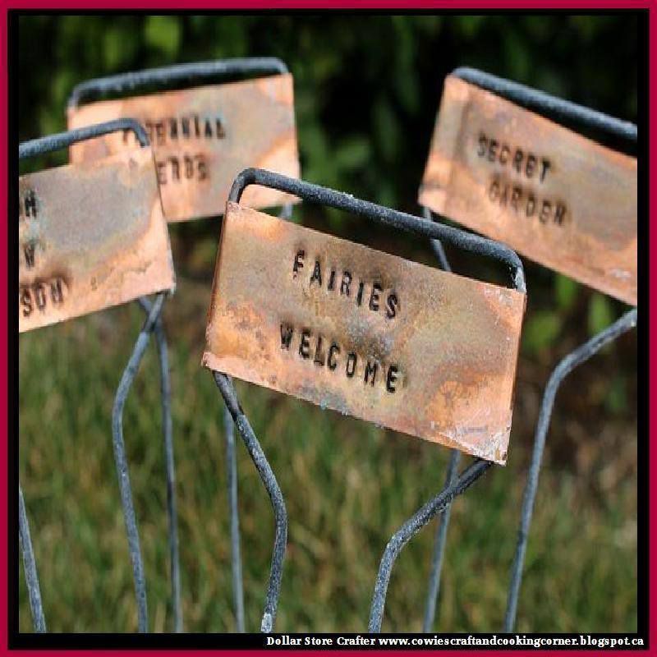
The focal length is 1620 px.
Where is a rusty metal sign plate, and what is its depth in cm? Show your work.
Position in the image: (365, 333)
Edge pixels: (215, 272), (511, 390)
Size in the image = √((511 - 215)² + (390 - 272)²) = 319 px
Real size ≈ 8.7 cm
Depth = focal length · real size / size in the image = 1620 · 8.7 / 319 = 44.2 cm
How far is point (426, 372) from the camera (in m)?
0.442
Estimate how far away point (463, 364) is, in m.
0.439
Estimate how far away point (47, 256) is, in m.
0.486
